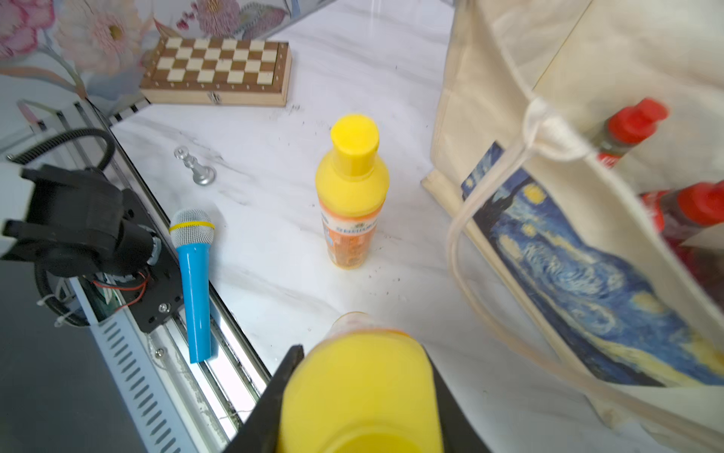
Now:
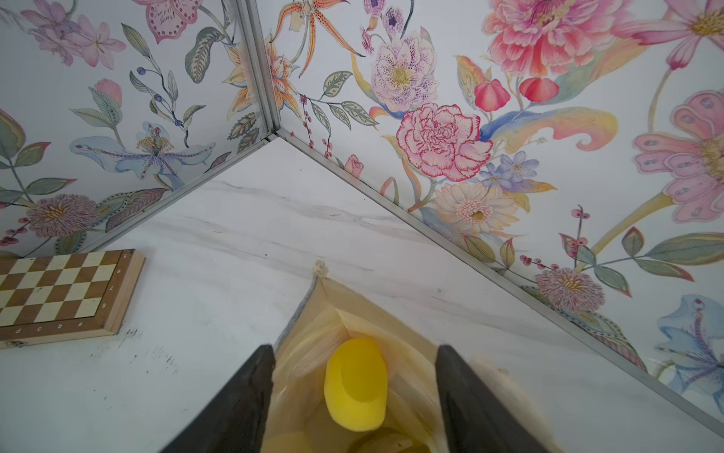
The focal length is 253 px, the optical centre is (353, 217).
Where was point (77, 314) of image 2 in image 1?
[258, 81]
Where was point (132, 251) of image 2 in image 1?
[287, 44]
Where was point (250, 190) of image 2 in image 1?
[372, 14]
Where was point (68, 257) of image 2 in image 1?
[235, 42]
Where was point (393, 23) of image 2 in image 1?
out of view
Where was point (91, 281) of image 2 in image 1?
[260, 60]
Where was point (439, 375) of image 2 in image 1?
on the gripper
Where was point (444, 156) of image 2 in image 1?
out of view
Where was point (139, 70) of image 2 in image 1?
out of view
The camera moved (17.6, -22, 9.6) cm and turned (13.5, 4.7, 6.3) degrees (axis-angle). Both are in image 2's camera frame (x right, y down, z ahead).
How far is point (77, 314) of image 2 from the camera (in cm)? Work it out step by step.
In image 1: (258, 81)
Lens distortion: small, but non-square pixels can throw off triangulation
Estimated depth ≈ 36.1 cm
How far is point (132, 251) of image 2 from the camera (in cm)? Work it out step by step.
In image 1: (287, 44)
Lens distortion: small, but non-square pixels can throw off triangulation
Estimated depth ≈ 41.8 cm
